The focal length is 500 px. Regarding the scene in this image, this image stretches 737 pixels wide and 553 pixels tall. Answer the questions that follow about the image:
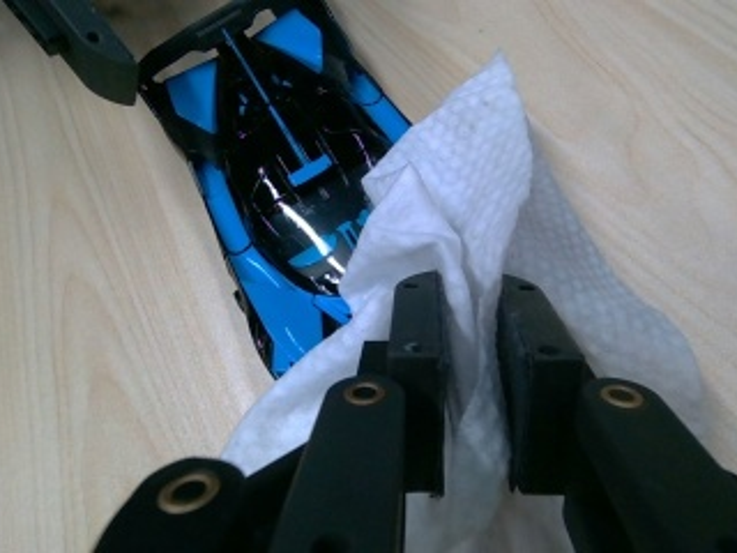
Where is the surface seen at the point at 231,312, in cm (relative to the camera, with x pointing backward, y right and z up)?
(-15.8, -4.2, -1.1)

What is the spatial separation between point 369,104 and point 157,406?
0.366ft

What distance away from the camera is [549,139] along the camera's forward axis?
0.154 metres

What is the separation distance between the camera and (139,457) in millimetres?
145

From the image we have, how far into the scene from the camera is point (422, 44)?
0.189 m

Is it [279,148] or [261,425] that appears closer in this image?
[261,425]

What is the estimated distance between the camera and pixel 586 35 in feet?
0.554

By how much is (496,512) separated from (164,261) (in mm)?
134

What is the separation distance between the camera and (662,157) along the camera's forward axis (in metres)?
0.140

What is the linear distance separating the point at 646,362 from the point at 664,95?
0.099m

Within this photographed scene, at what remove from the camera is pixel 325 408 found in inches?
2.55

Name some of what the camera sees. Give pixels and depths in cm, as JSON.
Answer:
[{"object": "car", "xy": [272, 173], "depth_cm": 15.4}, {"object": "white wet wipe", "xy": [445, 217], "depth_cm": 9.5}]

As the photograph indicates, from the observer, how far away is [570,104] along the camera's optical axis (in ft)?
0.517

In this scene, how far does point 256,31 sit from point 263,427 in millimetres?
141

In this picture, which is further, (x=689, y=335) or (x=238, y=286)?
(x=238, y=286)

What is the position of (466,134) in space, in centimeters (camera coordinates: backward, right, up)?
(-10.1, 2.0, 2.9)

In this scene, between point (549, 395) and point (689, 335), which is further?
point (689, 335)

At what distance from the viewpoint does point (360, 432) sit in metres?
0.060
